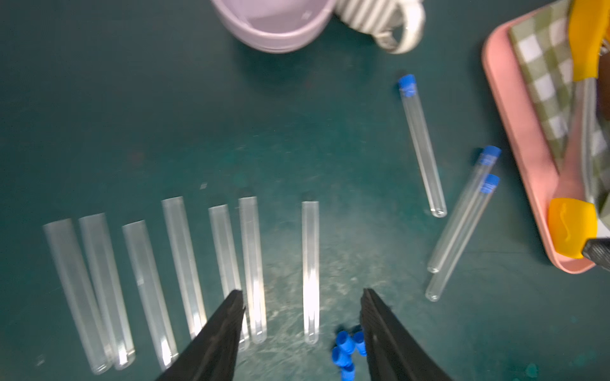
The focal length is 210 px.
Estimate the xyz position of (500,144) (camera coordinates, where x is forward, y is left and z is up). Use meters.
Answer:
(0.264, -0.246, 0.048)

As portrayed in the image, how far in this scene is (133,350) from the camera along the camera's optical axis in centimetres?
22.0

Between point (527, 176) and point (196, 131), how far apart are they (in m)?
0.388

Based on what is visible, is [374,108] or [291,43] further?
[374,108]

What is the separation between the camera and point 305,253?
0.786 ft

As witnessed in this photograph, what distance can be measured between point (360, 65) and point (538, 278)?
0.340m

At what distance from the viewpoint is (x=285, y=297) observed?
0.238 meters

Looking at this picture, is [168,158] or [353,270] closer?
[168,158]

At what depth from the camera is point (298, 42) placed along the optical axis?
0.183m

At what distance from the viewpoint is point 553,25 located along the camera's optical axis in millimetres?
246

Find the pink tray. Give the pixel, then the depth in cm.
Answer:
(515, 138), 25.4 cm

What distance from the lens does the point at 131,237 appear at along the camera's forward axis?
0.717 feet

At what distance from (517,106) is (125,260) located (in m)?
0.476

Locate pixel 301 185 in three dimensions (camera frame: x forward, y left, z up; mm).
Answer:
(238, 2, 1)

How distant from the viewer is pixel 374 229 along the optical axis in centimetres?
24.9

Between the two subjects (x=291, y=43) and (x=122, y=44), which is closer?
(x=291, y=43)

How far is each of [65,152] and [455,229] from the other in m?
0.432

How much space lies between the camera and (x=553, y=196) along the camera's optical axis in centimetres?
26.9
